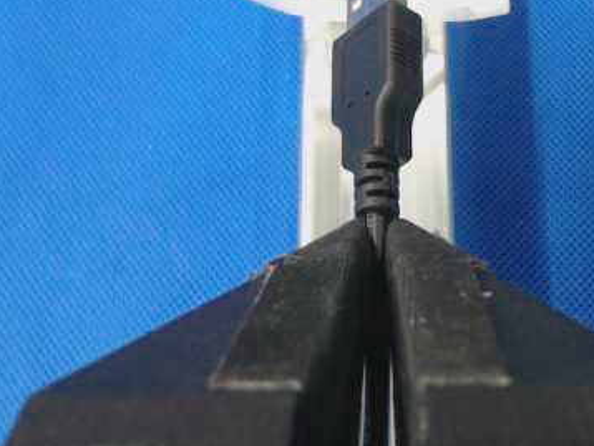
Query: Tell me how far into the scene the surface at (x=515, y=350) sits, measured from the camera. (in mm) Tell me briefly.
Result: In camera coordinates, the surface at (x=515, y=350) has a depth of 101 millimeters.
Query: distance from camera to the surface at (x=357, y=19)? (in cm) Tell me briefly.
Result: The surface at (x=357, y=19) appears at a camera distance of 16.1 centimeters.
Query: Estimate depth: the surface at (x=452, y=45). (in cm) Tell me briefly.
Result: The surface at (x=452, y=45) appears at a camera distance of 24.9 centimeters.
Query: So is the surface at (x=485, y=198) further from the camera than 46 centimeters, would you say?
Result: no
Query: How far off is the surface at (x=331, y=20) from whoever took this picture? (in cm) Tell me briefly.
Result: The surface at (x=331, y=20) is at a depth of 21.4 centimeters.
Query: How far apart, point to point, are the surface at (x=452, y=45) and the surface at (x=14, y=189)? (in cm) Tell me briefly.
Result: Straight-line distance, the surface at (x=452, y=45) to the surface at (x=14, y=189): 10.4 centimeters.
